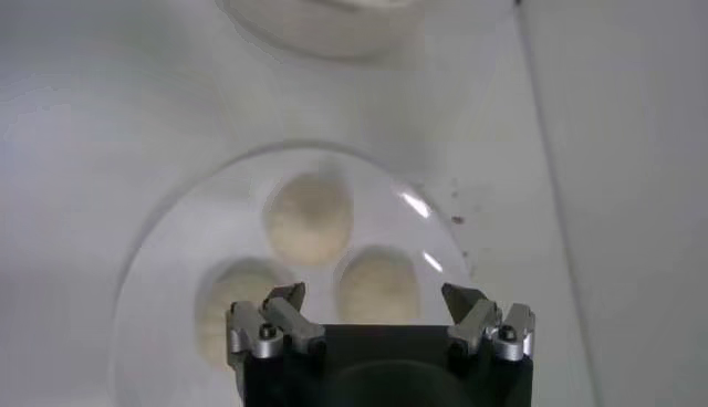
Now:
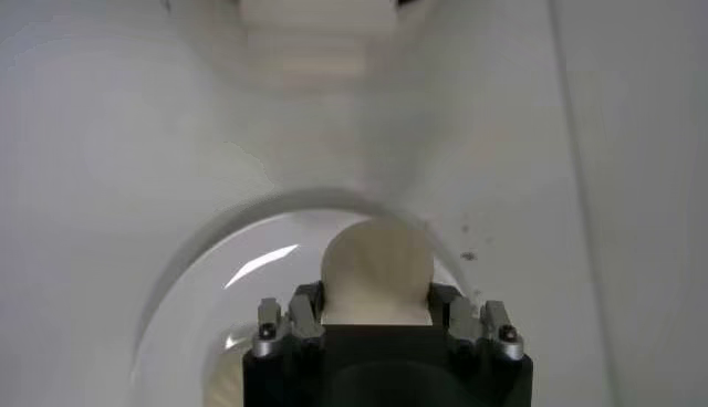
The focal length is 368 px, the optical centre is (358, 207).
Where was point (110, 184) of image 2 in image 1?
[115, 108]
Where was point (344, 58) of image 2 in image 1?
[351, 33]
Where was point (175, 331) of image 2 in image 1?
[170, 253]
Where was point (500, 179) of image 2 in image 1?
[483, 160]
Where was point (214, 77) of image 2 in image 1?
[230, 32]
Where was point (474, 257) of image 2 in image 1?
[463, 221]
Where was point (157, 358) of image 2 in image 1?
[147, 280]
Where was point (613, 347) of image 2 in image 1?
[588, 322]
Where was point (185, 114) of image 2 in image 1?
[199, 58]
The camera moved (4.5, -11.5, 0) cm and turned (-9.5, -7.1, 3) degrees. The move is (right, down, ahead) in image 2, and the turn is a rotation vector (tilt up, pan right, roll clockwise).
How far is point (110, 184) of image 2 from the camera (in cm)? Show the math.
Match in image 1: (115, 108)
Lens distortion: small
With the camera's turn undone = (115, 108) rotated by (9.5, 7.1, -3) degrees = (159, 61)
Disparity in y = 61 − 184 = -123 px
Pixels from centre = 61 − 207 = -146 px
Depth = (focal length × move down − pixels from centre × move ahead) ÷ disparity = (368 × (-11.5) − (-146) × 0) ÷ (-123) = (-4232 − 0) ÷ (-123) = -4232 ÷ (-123) = 34.4 cm
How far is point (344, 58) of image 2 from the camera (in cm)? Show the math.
Match in image 1: (351, 33)
Lens distortion: small
With the camera's turn undone = (351, 33) rotated by (9.5, 7.1, -3) degrees = (387, -50)
Disparity in y = -50 − 58 = -108 px
Pixels from centre = -50 − 207 = -257 px
Depth = (focal length × move down − pixels from centre × move ahead) ÷ disparity = (368 × (-11.5) − (-257) × 0) ÷ (-108) = (-4232 − 0) ÷ (-108) = -4232 ÷ (-108) = 39.2 cm
